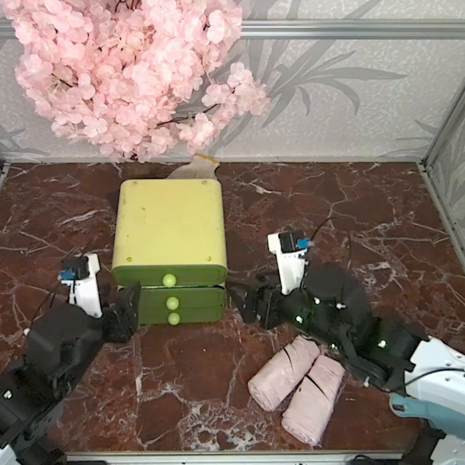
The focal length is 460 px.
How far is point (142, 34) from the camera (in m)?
0.701
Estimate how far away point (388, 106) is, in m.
1.153
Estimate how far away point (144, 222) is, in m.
0.825
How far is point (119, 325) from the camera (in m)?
0.658
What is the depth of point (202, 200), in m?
0.859
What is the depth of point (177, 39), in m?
0.654
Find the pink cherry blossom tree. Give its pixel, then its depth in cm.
(126, 59), 74.8 cm
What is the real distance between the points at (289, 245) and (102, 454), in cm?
49.9
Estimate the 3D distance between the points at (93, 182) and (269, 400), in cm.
69.6
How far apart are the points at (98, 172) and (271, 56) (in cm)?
53.0
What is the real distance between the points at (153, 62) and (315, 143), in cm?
69.1
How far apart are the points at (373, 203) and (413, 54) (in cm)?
36.0
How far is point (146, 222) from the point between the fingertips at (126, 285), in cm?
12.5
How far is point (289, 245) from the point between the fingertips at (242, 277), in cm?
13.6
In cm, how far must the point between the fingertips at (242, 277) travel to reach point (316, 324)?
16.6
